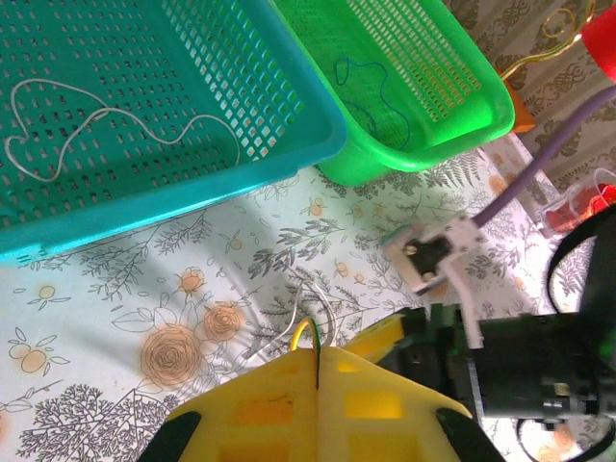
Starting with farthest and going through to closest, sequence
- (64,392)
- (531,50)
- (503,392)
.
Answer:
(531,50) > (64,392) > (503,392)

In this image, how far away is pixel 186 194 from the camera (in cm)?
19.3

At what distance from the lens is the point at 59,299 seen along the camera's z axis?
24.0 cm

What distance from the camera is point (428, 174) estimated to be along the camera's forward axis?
45.9cm

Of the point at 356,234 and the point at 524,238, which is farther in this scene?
the point at 524,238

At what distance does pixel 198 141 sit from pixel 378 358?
0.24 m

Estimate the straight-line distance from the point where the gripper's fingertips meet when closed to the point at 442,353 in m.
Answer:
0.14

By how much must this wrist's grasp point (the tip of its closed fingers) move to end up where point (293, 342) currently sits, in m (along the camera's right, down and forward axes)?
(-0.016, 0.051, 0.196)

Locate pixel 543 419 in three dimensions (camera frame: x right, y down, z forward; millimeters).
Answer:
(126, 102, 202)

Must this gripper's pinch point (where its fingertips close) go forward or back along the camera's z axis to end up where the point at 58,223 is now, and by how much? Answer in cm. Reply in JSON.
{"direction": "forward", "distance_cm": 6.7}

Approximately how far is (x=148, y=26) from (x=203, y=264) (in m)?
0.25

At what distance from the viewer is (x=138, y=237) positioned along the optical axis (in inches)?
10.96

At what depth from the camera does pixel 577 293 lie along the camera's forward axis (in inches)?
19.25

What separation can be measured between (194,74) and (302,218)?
170mm

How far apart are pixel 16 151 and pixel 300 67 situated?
21.2 cm

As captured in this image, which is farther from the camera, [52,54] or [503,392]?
[52,54]

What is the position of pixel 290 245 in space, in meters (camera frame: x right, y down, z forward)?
(-0.019, 0.013, 0.332)

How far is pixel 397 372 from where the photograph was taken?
0.675ft

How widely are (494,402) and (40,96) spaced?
37.8 centimetres

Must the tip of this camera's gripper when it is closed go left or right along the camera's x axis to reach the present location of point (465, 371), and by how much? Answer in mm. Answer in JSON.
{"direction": "right", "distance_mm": 76}

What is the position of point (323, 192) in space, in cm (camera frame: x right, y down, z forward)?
(1.3, -3.9, 37.5)

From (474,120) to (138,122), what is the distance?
365mm

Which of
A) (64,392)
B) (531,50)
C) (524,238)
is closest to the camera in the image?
(64,392)

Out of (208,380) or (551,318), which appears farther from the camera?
(208,380)

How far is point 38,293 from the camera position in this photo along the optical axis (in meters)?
0.24

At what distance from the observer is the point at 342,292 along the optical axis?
335mm

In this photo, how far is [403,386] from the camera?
0.07m
